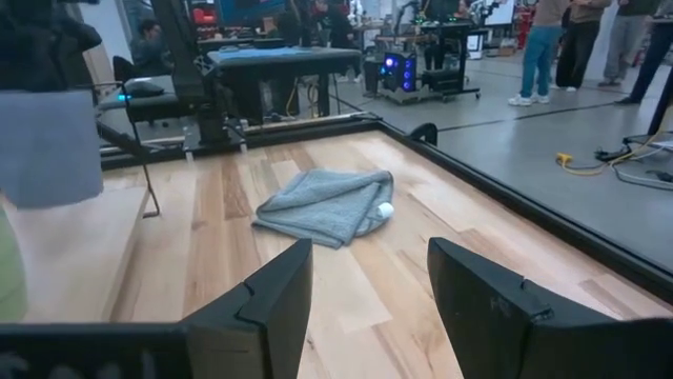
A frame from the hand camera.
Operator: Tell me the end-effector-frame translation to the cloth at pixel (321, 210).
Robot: 3.2 cm to the left, 12.5 cm down, 31.6 cm forward
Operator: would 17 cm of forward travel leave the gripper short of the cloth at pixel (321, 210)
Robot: yes
